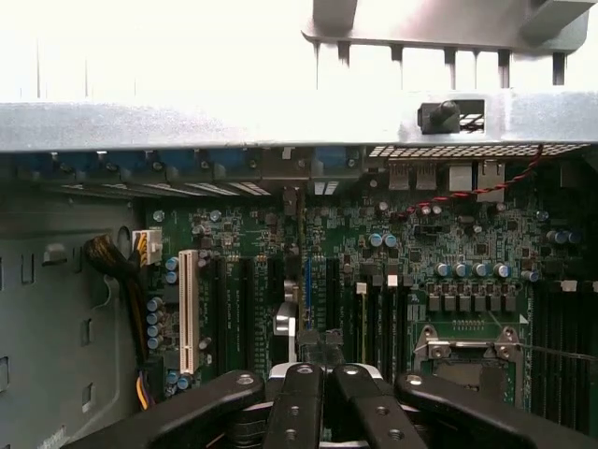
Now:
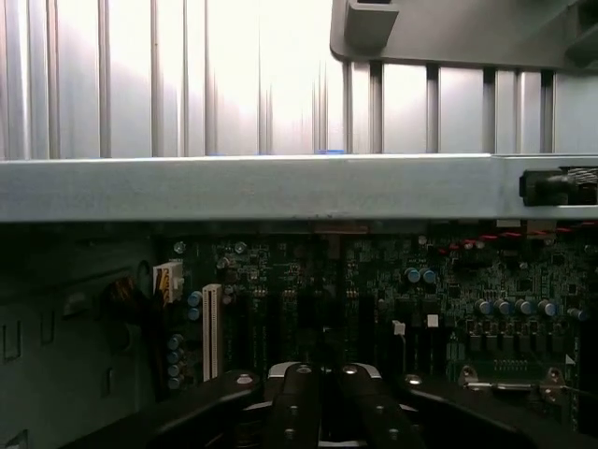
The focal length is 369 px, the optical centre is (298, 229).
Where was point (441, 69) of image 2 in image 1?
[405, 50]
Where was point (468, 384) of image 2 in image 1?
[428, 343]
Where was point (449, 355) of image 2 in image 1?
[411, 316]
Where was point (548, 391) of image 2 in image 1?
[502, 348]
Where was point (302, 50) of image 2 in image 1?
[274, 32]
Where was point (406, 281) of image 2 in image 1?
[370, 246]
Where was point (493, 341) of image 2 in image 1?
[452, 302]
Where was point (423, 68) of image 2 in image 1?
[388, 49]
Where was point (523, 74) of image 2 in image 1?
[481, 53]
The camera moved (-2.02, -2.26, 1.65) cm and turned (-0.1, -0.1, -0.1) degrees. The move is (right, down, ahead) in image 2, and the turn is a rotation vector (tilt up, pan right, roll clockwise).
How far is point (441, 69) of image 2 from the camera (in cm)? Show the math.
In image 1: (405, 50)
Lens distortion: small
With the camera's turn undone = (405, 50) rotated by (0.1, 0.1, 0.1) degrees = (406, 49)
Parallax in x = 406 − 441 = -35 px
Pixels from centre = 406 − 298 = 108 px
Depth = (focal length × move right − pixels from centre × move ahead) ÷ parallax = (369 × (-2.02) − 108 × 1.65) ÷ (-35) = (-745.38 − 178.2) ÷ (-35) = -923.58 ÷ (-35) = 26.4 cm
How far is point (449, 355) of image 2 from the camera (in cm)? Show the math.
In image 1: (411, 316)
Lens distortion: small
With the camera's turn undone = (411, 316) rotated by (0.1, 0.1, 0.1) degrees = (412, 316)
Parallax in y = 316 − 355 = -39 px
Pixels from centre = 316 − 229 = 87 px
Depth = (focal length × move down − pixels from centre × move ahead) ÷ parallax = (369 × (-2.26) − 87 × 1.65) ÷ (-39) = (-833.94 − 143.55) ÷ (-39) = -977.49 ÷ (-39) = 25.1 cm
